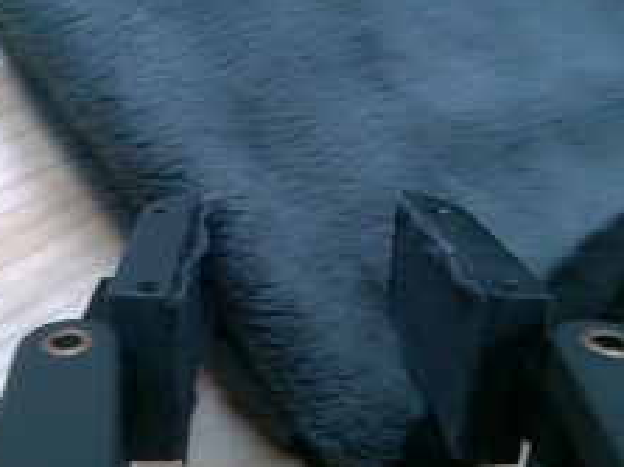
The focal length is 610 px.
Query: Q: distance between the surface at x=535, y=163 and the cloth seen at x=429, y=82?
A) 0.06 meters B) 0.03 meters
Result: B
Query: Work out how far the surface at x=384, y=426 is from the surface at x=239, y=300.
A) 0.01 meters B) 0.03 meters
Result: B
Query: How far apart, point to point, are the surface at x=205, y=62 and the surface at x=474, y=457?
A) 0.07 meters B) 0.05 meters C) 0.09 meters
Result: C
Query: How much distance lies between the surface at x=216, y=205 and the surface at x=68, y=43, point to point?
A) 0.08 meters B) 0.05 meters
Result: B
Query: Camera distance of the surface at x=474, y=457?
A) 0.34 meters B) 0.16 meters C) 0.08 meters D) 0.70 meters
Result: C
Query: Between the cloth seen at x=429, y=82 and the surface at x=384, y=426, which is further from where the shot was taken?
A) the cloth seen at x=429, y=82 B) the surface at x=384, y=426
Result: A
